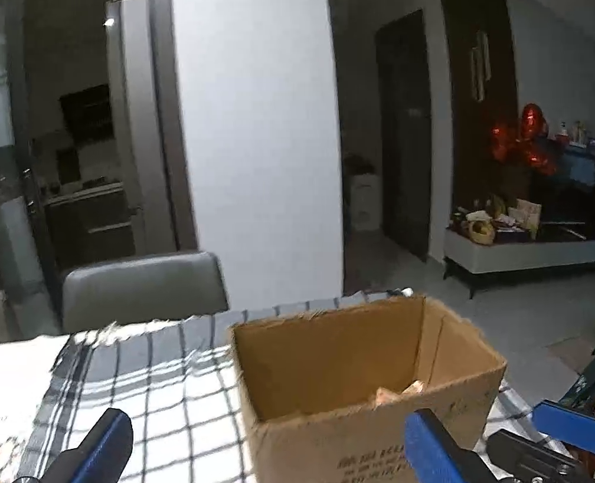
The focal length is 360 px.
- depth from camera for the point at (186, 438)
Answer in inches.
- 15 inches
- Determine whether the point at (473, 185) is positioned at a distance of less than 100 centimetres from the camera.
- no
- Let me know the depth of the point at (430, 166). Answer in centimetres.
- 270 centimetres
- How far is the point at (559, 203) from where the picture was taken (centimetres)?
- 251 centimetres
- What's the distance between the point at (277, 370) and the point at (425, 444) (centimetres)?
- 31 centimetres
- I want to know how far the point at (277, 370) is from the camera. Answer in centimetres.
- 38 centimetres
